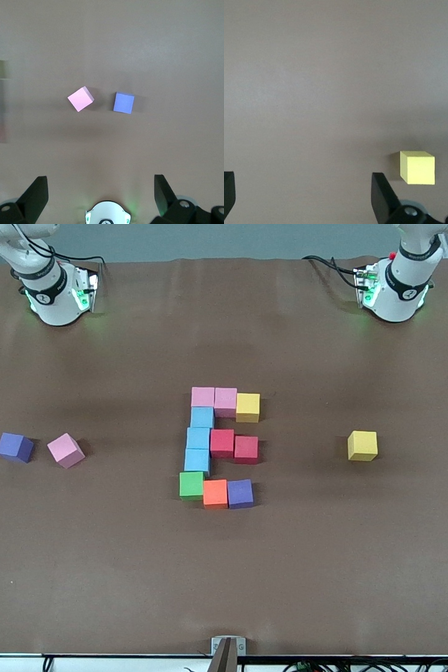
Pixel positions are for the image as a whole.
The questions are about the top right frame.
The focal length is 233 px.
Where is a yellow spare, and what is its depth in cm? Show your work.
Position in the image: (417, 168)
Edges: (399, 168), (434, 168)
Size in the image = 434 - 399 = 35 px
Real size ≈ 7.8 cm
Distance = focal length * real size / size in the image = 233 * 7.8 / 35 = 51.9 cm
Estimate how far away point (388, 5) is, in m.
0.590
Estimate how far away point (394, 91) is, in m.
0.586
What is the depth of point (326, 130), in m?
0.600
